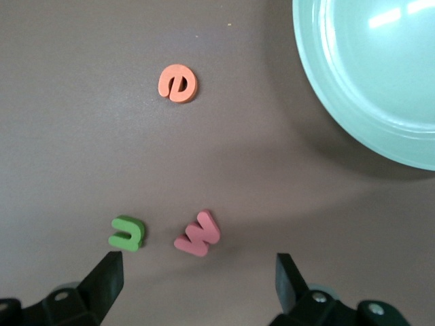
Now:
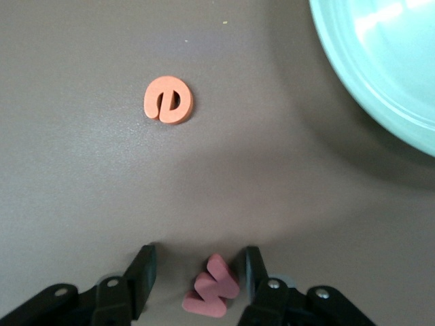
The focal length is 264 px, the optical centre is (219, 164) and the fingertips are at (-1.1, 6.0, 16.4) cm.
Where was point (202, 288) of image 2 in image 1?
[191, 233]
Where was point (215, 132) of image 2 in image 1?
[212, 112]
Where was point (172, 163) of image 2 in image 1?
[176, 133]
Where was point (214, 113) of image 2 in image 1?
[213, 98]
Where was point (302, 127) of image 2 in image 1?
[281, 116]
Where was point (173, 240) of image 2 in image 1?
[171, 194]
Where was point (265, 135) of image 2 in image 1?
[251, 119]
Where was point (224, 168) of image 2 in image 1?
[217, 142]
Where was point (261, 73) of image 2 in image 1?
[253, 69]
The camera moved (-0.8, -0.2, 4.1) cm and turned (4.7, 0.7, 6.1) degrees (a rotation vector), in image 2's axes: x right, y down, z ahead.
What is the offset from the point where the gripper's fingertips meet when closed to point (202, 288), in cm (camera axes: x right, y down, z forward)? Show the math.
In image 1: (191, 233)
Lens distortion: small
Corrected for the turn = (191, 233) rotated by (-4.7, -0.7, -6.1) degrees = (196, 260)
Parallax in y = 260 - 288 = -28 px
Pixels from centre = 260 - 164 = 96 px
Depth = (focal length * move down - pixels from centre * move ahead) / parallax = (264 * (-0.2) - 96 * 4.1) / (-28) = (-52.8 - 393.6) / (-28) = -446.4 / (-28) = 15.9 cm
Right of the camera = (x - centre x) * depth / focal length = (202 - 219) * 15.9 / 264 = -1.0 cm
Down from the camera = (y - centre y) * depth / focal length = (288 - 164) * 15.9 / 264 = 7.5 cm
Offset = (right, down, depth) - fingertips = (-1.0, 7.5, 15.9) - (-1.1, 6.0, 16.4) = (0.1, 1.5, -0.5) cm
If I closed now, would that point be between the fingertips? maybe
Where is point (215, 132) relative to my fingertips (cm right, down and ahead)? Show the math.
In image 1: (212, 112)
Lens distortion: small
Corrected for the turn = (212, 112) rotated by (-4.7, -0.7, -6.1) degrees = (205, 135)
Parallax in x = 205 - 215 = -10 px
Pixels from centre = 205 - 219 = -14 px
Depth = (focal length * move right - pixels from centre * move ahead) / parallax = (264 * (-0.8) - (-14) * 4.1) / (-10) = (-211.2 - (-57.4)) / (-10) = -153.8 / (-10) = 15.4 cm
Right of the camera = (x - centre x) * depth / focal length = (215 - 219) * 15.4 / 264 = -0.2 cm
Down from the camera = (y - centre y) * depth / focal length = (132 - 164) * 15.4 / 264 = -1.9 cm
Offset = (right, down, depth) - fingertips = (-0.2, -1.9, 15.4) - (-1.1, 6.0, 16.4) = (0.9, -7.9, -1.0) cm
If I closed now, would that point be between the fingertips? no
